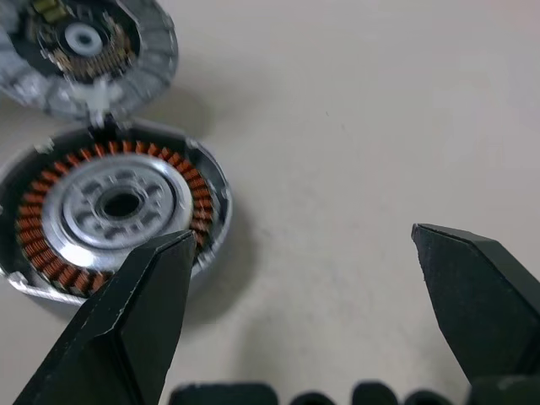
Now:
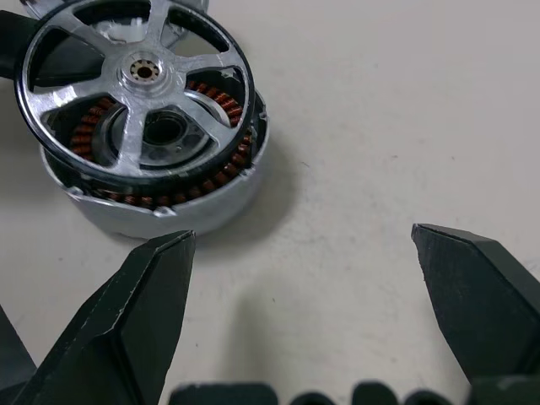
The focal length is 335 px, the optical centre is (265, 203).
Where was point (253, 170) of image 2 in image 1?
[213, 251]
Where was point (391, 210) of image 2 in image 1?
[353, 284]
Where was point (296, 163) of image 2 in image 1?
[260, 232]
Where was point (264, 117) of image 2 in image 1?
[226, 196]
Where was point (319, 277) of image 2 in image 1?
[277, 358]
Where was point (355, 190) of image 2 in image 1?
[318, 262]
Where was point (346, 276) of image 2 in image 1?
[305, 357]
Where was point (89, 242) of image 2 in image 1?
[35, 321]
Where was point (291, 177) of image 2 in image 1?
[254, 248]
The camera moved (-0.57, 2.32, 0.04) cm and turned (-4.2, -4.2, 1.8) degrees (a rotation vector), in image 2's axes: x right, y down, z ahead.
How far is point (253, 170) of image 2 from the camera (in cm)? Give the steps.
Same point in image 1: (213, 251)
Lens distortion: small
With the camera's turn undone = (213, 251) rotated by (4.2, 4.2, -1.8) degrees = (239, 227)
Parallax in y = 227 − 170 = 57 px
Pixels from centre = 227 − 203 = 24 px
Depth = (focal length × move down − pixels from centre × move ahead) ÷ parallax = (335 × 2.32 − 24 × 0.04) ÷ 57 = (777.2 − 0.96) ÷ 57 = 776.24 ÷ 57 = 13.6 cm
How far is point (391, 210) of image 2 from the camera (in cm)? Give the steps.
Same point in image 1: (353, 284)
Lens distortion: small
With the camera's turn undone = (353, 284) rotated by (4.2, 4.2, -1.8) degrees = (380, 257)
Parallax in y = 257 − 210 = 47 px
Pixels from centre = 257 − 203 = 54 px
Depth = (focal length × move down − pixels from centre × move ahead) ÷ parallax = (335 × 2.32 − 54 × 0.04) ÷ 47 = (777.2 − 2.16) ÷ 47 = 775.04 ÷ 47 = 16.5 cm
